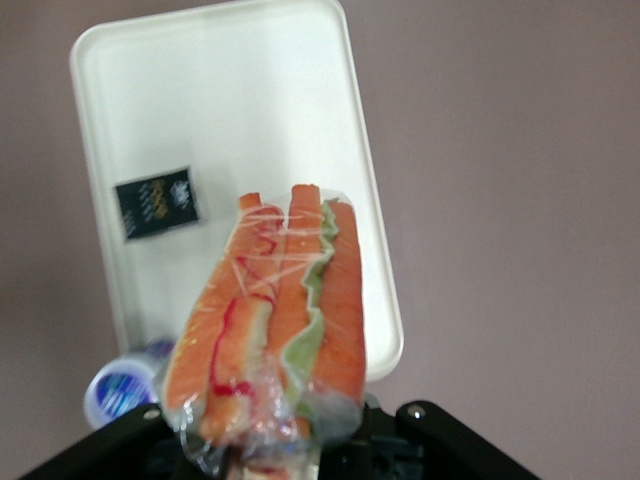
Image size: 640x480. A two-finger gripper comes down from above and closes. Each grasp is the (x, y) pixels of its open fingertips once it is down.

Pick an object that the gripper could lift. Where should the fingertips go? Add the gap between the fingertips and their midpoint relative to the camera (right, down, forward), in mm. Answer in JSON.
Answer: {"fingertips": [[157, 168], [176, 243]], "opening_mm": 74, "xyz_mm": [-151, -33, 368]}

